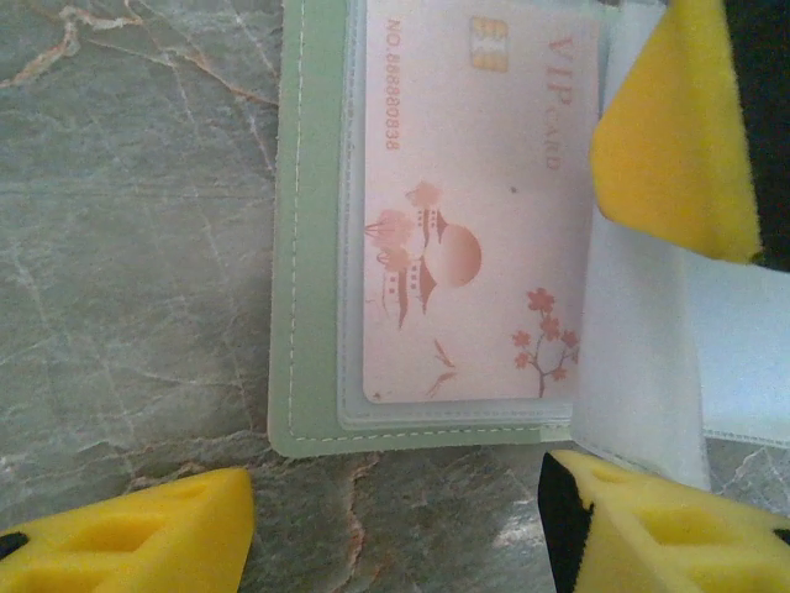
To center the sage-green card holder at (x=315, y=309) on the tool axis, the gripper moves two centimetres left and three centimetres up.
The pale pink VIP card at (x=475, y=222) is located five centimetres from the end effector's fingertips.
